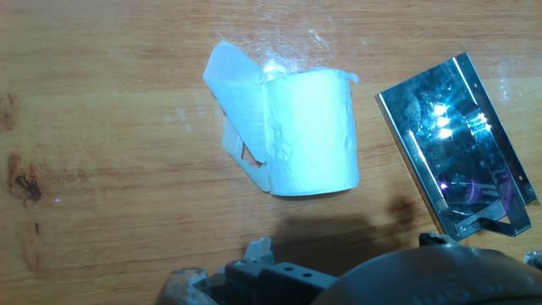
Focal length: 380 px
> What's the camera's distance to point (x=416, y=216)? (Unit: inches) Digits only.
16.8
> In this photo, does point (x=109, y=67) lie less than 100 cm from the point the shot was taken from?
yep
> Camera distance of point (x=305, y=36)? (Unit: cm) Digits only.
42.2
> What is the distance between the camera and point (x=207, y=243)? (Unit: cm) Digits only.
42.9
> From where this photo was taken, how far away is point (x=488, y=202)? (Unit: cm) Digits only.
41.5
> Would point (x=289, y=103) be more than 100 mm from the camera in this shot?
yep
